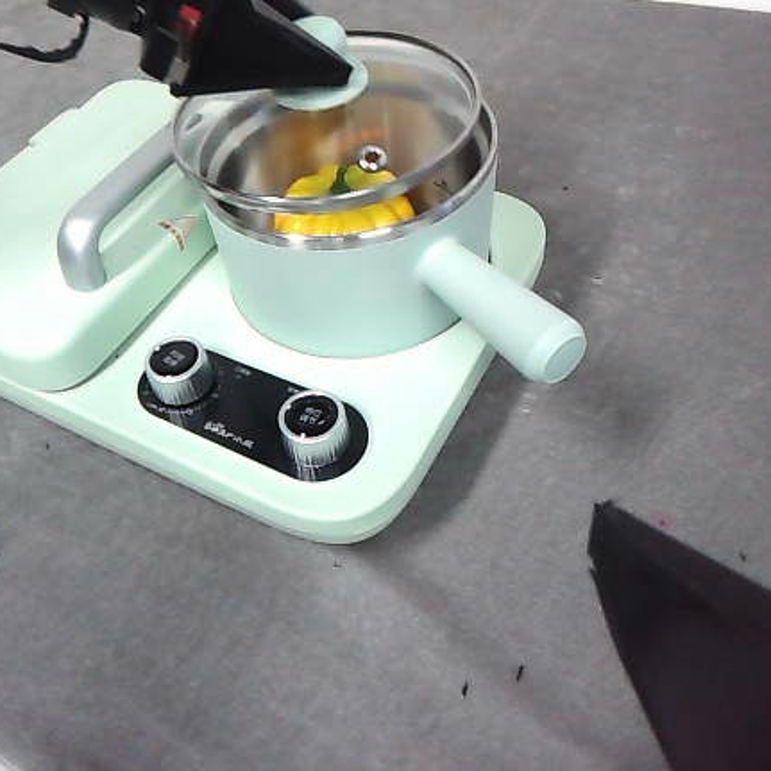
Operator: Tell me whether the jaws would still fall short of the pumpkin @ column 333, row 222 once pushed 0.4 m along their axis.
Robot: no
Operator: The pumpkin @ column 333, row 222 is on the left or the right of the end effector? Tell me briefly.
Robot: From what I can see, right.
